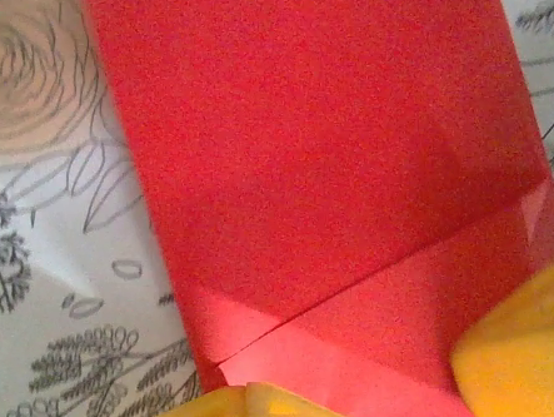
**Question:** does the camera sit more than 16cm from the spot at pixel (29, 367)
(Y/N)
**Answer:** N

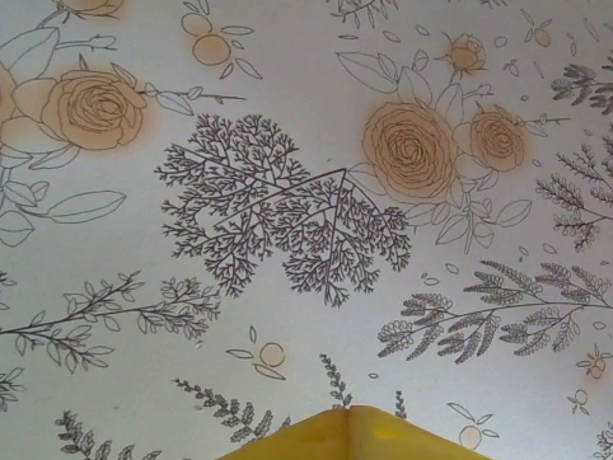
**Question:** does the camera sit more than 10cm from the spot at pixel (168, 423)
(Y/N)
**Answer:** Y

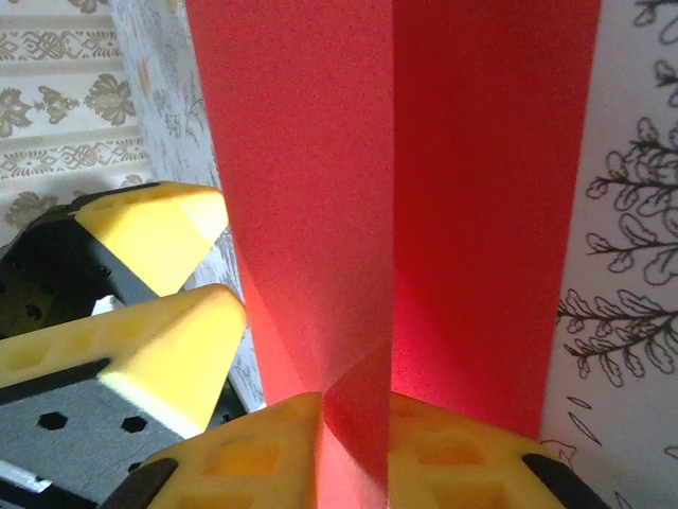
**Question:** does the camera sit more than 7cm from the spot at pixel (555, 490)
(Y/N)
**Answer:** N

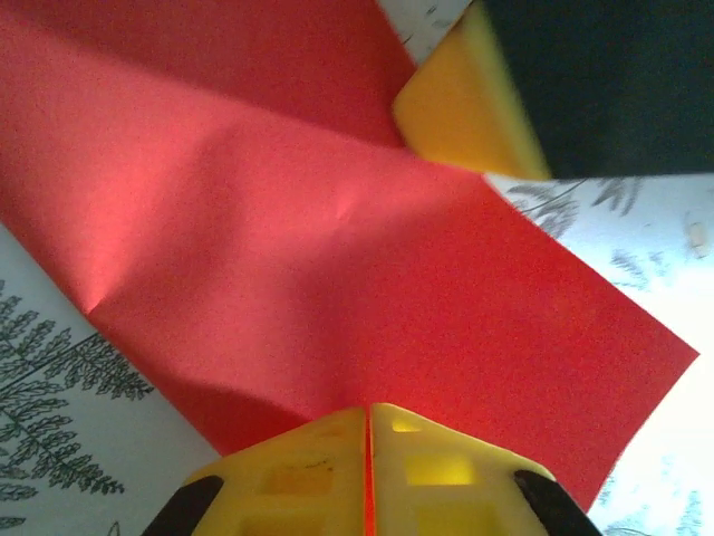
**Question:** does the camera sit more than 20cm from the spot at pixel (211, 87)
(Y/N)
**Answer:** N

